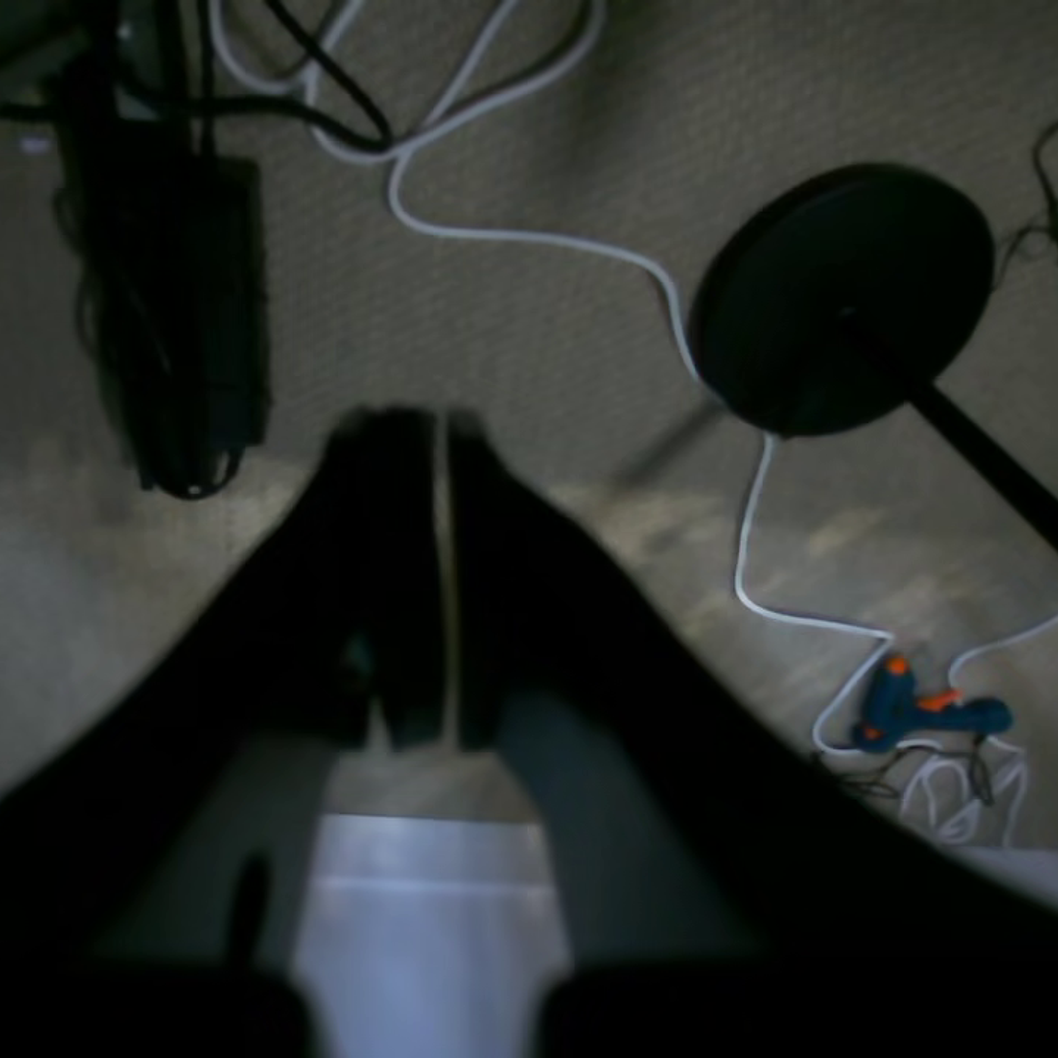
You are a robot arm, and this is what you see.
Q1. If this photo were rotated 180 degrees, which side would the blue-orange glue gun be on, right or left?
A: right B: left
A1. B

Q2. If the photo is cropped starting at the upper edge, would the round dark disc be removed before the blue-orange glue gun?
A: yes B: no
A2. A

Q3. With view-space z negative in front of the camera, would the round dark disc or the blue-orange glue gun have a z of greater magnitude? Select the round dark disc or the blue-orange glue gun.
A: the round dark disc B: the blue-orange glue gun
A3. B

